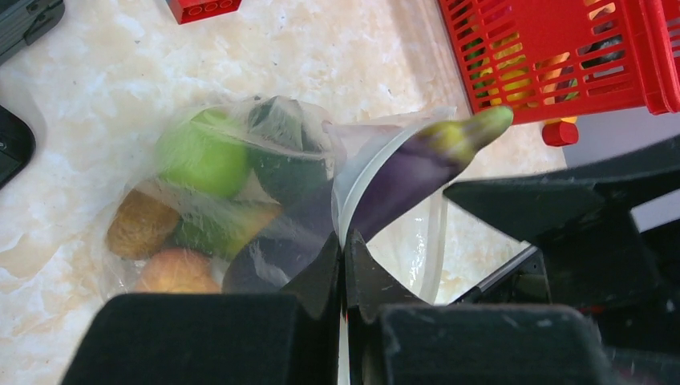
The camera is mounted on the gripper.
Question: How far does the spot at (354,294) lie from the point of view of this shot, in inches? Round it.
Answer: The spot at (354,294) sits about 3 inches away.

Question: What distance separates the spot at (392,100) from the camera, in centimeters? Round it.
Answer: Depth: 46 centimeters.

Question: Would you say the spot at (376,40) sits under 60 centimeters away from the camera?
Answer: Yes.

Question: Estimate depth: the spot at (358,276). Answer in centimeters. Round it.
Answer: Depth: 9 centimeters.

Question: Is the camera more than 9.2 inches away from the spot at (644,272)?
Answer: No.

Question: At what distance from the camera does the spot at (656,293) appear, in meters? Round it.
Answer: I'd estimate 0.15 meters.

